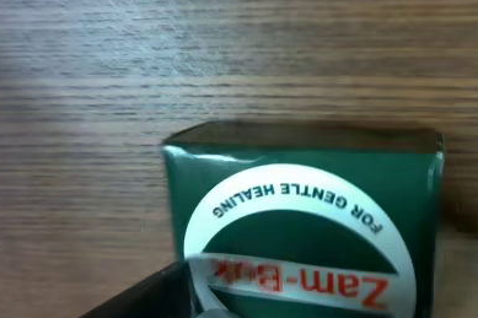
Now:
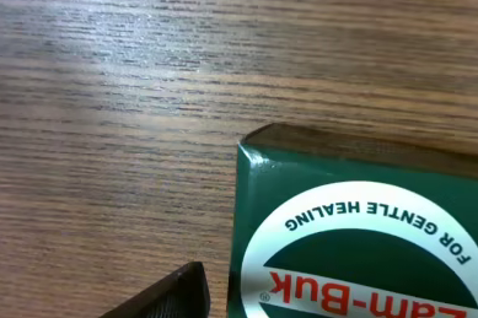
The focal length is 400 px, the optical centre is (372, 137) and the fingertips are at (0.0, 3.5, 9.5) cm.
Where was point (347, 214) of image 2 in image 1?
[264, 197]
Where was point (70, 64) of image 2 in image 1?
[14, 81]
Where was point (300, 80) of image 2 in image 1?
[220, 77]
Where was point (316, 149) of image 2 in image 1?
[232, 140]
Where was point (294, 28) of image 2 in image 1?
[208, 28]
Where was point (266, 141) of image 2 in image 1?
[189, 138]
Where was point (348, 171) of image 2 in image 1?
[259, 157]
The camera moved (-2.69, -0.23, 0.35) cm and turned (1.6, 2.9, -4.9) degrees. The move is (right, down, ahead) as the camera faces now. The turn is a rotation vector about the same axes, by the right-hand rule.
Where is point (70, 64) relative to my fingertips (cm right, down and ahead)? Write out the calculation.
Same point in image 1: (14, 81)
Lens distortion: small
Corrected for the turn = (14, 81) rotated by (-1.6, -2.9, 4.9) degrees = (-16, 57)
Disparity in x = -16 - 70 = -86 px
Pixels from centre = -16 - 372 = -388 px
Depth = (focal length * move right - pixels from centre * move ahead) / disparity = (400 * (-2.69) - (-388) * 0.35) / (-86) = (-1076 - (-135.8)) / (-86) = -940.2 / (-86) = 10.9 cm
Right of the camera = (x - centre x) * depth / focal length = (70 - 372) * 10.9 / 400 = -8.2 cm
Down from the camera = (y - centre y) * depth / focal length = (64 - 137) * 10.9 / 400 = -2.0 cm
Offset = (right, down, depth) - fingertips = (-8.2, -2.0, 10.9) - (0.0, 3.5, 9.5) = (-8.2, -5.5, 1.4) cm
Would the fingertips close on that exact spot? no
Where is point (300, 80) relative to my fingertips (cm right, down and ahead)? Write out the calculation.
Same point in image 1: (220, 77)
Lens distortion: small
Corrected for the turn = (220, 77) rotated by (-1.6, -2.9, 4.9) degrees = (202, 73)
Disparity in x = 202 - 300 = -98 px
Pixels from centre = 202 - 372 = -170 px
Depth = (focal length * move right - pixels from centre * move ahead) / disparity = (400 * (-2.69) - (-170) * 0.35) / (-98) = (-1076 - (-59.5)) / (-98) = -1016.5 / (-98) = 10.4 cm
Right of the camera = (x - centre x) * depth / focal length = (300 - 372) * 10.4 / 400 = -1.9 cm
Down from the camera = (y - centre y) * depth / focal length = (80 - 137) * 10.4 / 400 = -1.5 cm
Offset = (right, down, depth) - fingertips = (-1.9, -1.5, 10.4) - (0.0, 3.5, 9.5) = (-1.9, -5.0, 0.9) cm
Would the fingertips close on that exact spot? no
